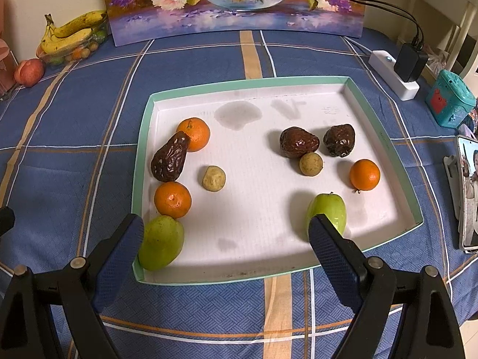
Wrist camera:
Which of the image's two halves, left or right, should you print if you want the green pear in the print?
Options: left | right
left
After rotating this photo by 180 degrees, is the dark wrinkled fruit at (170, 157) to the right or left of the tan ball?
Options: left | right
right
If the tan ball's image x-coordinate (increasing rightward) were mistakenly reported using the green pear's, would the value be too small or too large?
Options: too small | too large
too small
